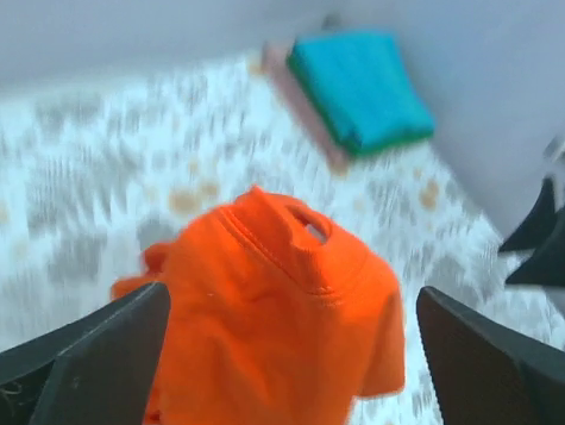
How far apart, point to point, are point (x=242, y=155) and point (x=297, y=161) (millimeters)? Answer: About 91mm apart.
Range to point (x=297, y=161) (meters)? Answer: 0.702m or so.
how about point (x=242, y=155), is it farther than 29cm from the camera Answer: yes
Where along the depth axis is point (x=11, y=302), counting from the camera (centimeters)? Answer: It's about 43.6cm away.
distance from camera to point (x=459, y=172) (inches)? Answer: The camera is 34.8in from point (x=459, y=172).
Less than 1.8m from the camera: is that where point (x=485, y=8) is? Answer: yes
